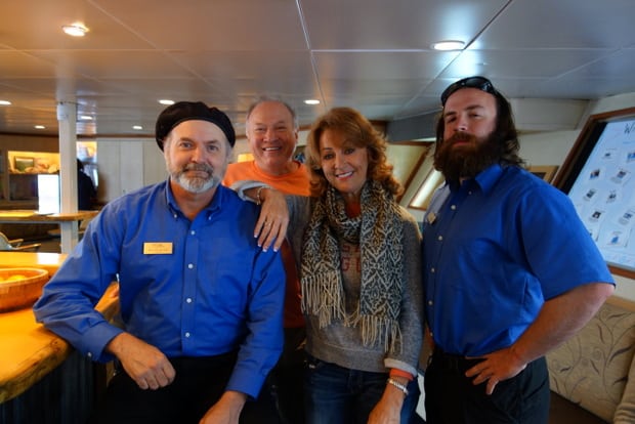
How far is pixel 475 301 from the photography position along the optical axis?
4.41 feet

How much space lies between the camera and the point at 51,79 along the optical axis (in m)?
4.01

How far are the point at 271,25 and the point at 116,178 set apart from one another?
9528 millimetres

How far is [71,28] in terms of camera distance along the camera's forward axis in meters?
2.54

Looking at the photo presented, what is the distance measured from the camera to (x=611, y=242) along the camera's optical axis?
340cm

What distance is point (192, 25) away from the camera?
2.45 meters

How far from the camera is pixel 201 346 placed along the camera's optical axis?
4.64 feet

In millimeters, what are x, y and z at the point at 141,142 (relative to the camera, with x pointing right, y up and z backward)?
(-4311, 1697, -10328)

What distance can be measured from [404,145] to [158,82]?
384 cm

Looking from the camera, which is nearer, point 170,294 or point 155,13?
point 170,294

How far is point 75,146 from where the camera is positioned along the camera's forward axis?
556 cm

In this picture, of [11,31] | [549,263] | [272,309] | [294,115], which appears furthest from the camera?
[11,31]

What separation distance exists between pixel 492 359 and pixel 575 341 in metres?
1.52

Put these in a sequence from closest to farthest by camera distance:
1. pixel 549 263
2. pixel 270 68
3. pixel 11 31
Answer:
pixel 549 263, pixel 11 31, pixel 270 68

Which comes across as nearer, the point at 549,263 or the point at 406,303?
the point at 549,263

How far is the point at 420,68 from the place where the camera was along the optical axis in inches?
130

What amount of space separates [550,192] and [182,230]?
118cm

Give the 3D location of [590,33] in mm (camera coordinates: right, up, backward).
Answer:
(1539, 1008, -2373)

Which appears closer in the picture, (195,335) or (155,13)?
(195,335)

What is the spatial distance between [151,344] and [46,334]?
31 centimetres

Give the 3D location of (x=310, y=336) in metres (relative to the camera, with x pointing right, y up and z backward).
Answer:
(-0.03, -0.47, -1.58)

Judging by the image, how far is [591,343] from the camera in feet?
7.79

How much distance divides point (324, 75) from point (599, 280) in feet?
9.54
